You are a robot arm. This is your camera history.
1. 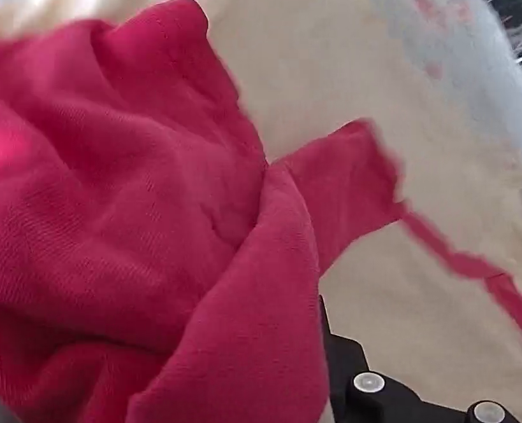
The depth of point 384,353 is 19 cm.
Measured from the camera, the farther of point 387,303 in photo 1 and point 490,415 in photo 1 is point 387,303 in photo 1.
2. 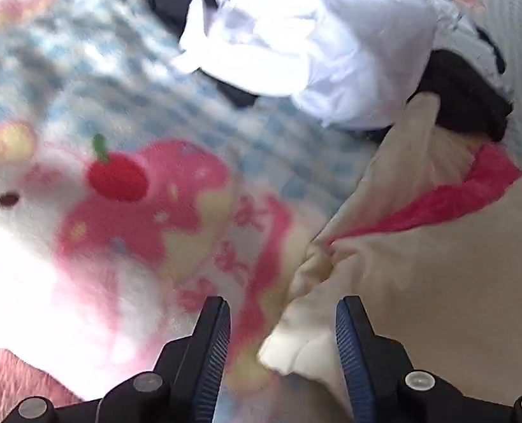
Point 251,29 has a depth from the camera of 26 cm.
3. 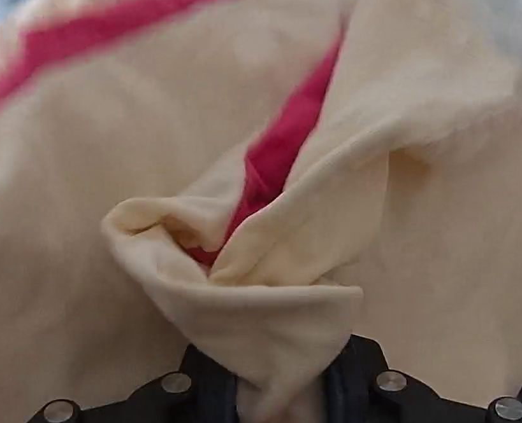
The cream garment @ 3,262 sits 9 cm from the camera.
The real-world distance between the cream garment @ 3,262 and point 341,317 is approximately 9 cm.
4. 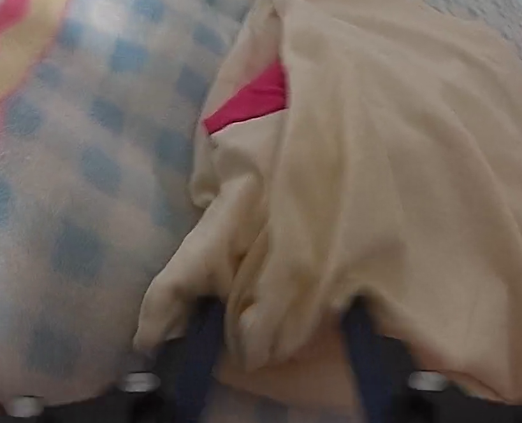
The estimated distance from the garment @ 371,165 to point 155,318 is 9 cm.
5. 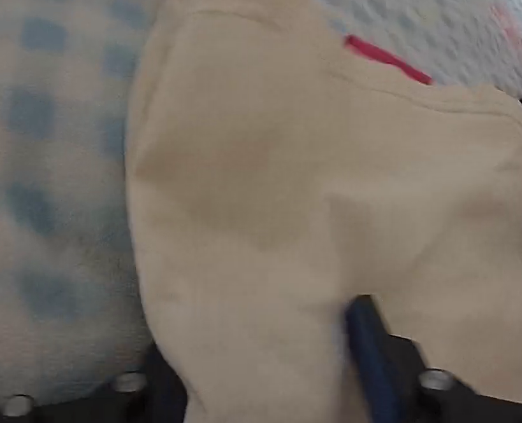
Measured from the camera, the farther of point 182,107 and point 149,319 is point 182,107.
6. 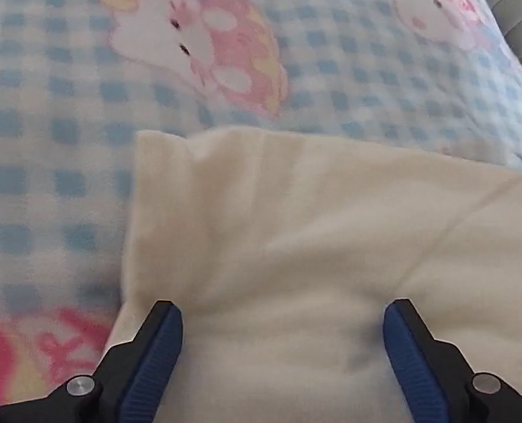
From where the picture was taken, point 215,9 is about 27 cm away.
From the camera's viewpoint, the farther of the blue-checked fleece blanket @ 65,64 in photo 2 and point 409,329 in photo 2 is the blue-checked fleece blanket @ 65,64 in photo 2.
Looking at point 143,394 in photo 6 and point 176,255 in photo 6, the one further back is point 176,255 in photo 6.
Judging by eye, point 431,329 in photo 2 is 17 cm from the camera.
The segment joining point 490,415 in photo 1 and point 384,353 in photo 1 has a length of 13 cm.
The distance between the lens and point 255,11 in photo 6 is 29 cm.
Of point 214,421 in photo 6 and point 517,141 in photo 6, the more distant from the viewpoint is point 517,141 in photo 6.
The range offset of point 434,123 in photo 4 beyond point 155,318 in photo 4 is 6 cm.
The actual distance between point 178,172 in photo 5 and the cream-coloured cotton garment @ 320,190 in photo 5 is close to 5 cm.
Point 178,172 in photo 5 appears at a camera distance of 11 cm.
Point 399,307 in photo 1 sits 21 cm from the camera.
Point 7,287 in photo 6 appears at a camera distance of 13 cm.
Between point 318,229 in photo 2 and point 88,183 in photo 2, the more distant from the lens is point 318,229 in photo 2.
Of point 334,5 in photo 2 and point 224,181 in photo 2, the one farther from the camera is point 334,5 in photo 2.
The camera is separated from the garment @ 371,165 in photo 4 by 14 cm.
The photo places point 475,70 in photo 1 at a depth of 75 cm.
